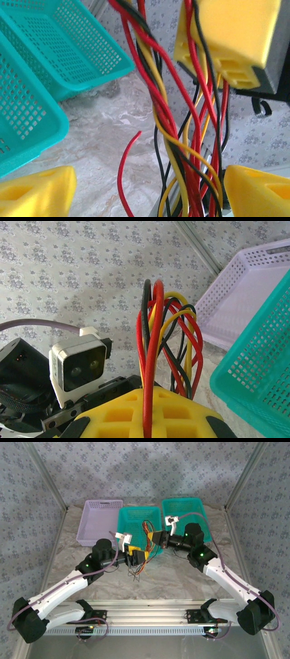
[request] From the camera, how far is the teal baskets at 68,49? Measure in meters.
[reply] 0.519 meters
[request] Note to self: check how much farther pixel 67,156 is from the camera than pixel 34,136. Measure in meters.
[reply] 0.063 meters
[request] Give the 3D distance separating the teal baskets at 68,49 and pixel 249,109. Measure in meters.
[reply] 0.638 meters
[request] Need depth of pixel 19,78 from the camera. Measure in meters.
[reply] 0.271 meters
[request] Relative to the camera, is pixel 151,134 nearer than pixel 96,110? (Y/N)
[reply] N
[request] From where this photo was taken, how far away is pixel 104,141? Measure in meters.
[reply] 0.425 meters
